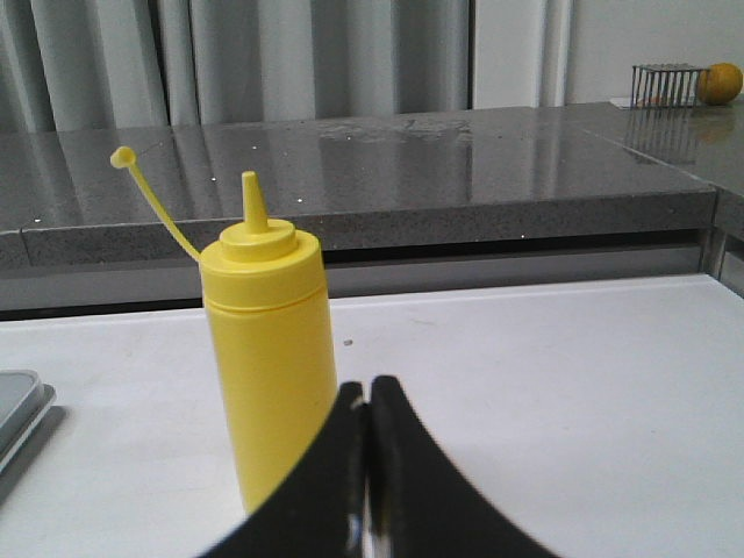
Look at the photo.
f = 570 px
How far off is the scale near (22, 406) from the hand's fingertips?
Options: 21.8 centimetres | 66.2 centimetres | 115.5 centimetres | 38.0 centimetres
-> 38.0 centimetres
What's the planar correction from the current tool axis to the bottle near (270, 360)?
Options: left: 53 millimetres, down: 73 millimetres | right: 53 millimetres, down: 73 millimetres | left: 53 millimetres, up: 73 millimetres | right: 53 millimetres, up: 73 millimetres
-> left: 53 millimetres, down: 73 millimetres
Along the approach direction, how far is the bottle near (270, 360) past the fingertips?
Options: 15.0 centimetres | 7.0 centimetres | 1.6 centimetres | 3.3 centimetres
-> 15.0 centimetres
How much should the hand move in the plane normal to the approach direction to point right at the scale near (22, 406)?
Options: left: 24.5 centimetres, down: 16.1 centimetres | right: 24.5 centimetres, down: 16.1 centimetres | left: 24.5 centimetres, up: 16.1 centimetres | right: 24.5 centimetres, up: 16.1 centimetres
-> left: 24.5 centimetres, down: 16.1 centimetres
